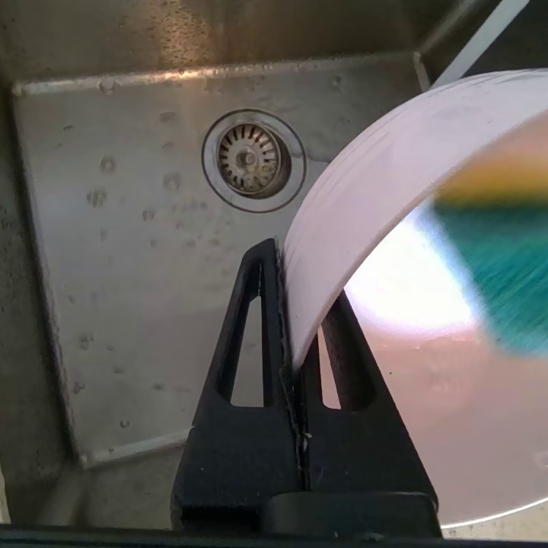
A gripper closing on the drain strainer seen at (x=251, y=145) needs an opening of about 11.3cm.
